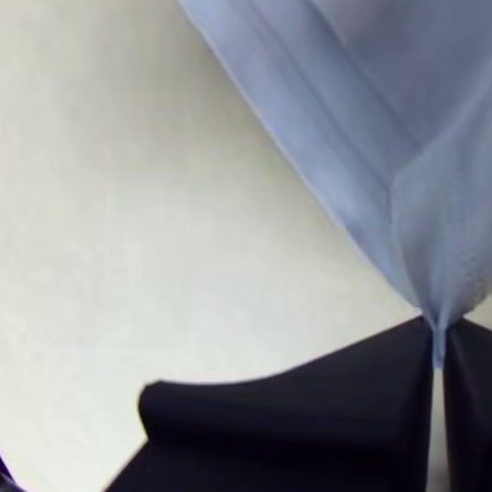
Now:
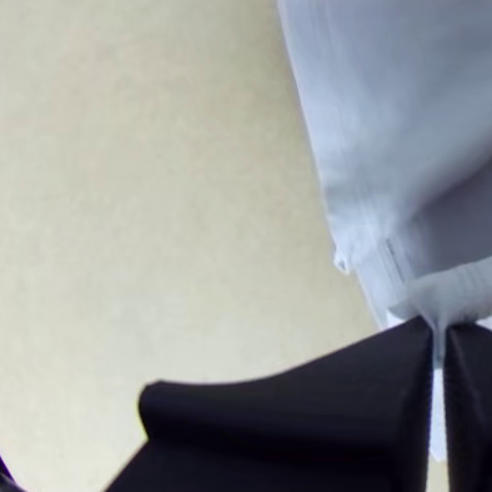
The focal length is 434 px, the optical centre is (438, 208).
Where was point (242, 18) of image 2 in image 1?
out of view
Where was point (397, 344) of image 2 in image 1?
on the gripper
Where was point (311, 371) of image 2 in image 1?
on the gripper
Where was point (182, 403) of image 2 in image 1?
on the gripper
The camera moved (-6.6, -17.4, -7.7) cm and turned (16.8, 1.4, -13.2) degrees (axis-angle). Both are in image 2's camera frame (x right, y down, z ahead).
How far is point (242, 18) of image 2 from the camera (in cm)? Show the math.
Match in image 1: out of view, so can't triangulate
Depth ≈ 17.4 cm
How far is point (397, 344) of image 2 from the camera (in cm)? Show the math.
Match in image 1: it moves with the camera, so can't triangulate
Depth ≈ 8.0 cm
